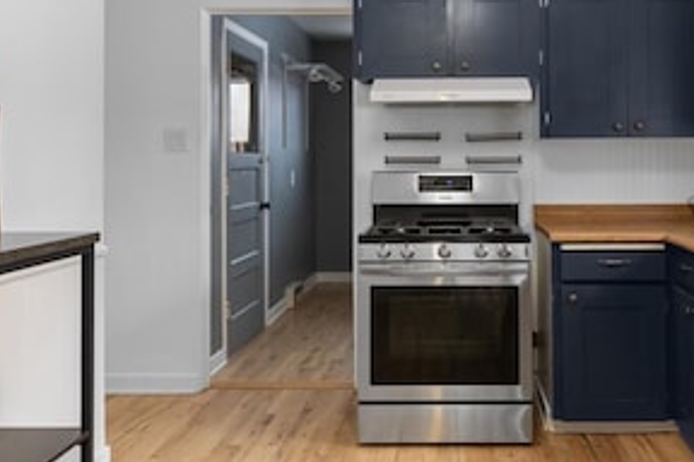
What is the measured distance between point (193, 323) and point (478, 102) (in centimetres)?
191

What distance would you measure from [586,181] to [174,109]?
2.23 meters

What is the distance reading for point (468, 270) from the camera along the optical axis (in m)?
3.17

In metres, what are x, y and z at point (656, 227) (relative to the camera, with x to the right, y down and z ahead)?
(1.49, -0.02, 3.34)

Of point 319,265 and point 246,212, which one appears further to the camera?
point 319,265

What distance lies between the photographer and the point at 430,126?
3764 mm

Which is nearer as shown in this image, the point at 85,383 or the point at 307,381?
the point at 85,383

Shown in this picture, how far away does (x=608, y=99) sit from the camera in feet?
11.2

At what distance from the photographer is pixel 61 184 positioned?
2.76 m

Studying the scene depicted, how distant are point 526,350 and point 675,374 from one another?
64 centimetres

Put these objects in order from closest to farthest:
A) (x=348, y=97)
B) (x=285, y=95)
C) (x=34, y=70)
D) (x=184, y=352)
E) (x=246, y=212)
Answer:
(x=34, y=70)
(x=184, y=352)
(x=246, y=212)
(x=285, y=95)
(x=348, y=97)

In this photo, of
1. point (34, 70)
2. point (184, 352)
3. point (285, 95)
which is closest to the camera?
point (34, 70)

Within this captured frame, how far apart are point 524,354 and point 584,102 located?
1.27 metres

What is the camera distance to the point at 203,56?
13.0 feet

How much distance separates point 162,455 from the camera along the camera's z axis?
3.28 meters

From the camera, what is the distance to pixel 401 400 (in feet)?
10.6

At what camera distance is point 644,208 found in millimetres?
3635

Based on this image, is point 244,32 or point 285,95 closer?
point 244,32

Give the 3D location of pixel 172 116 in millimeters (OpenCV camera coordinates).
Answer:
(-914, -629, 4006)

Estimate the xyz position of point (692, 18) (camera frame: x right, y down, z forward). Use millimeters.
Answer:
(1718, -1057, 3334)

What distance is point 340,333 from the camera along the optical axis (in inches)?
209

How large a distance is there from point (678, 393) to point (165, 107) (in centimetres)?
291

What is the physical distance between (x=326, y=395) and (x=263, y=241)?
67.9 inches
